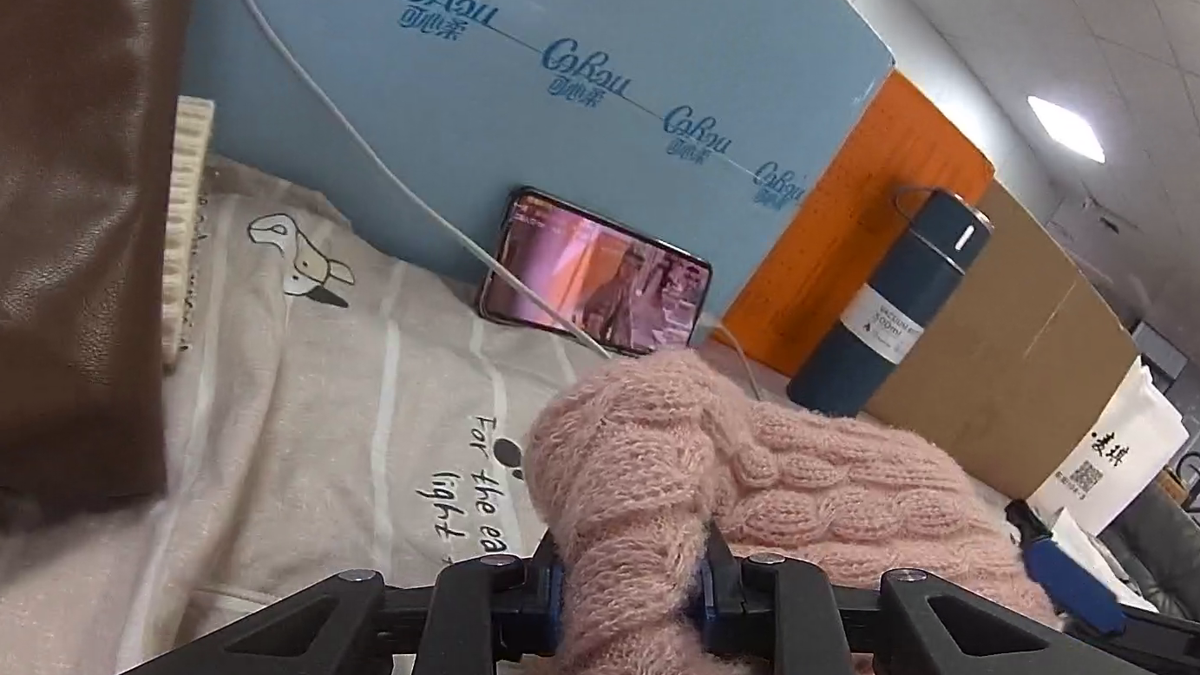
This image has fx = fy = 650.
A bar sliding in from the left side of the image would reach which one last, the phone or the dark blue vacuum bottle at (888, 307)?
the dark blue vacuum bottle
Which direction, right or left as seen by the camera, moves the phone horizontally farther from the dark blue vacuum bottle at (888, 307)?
left
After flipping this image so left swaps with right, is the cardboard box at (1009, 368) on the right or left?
left
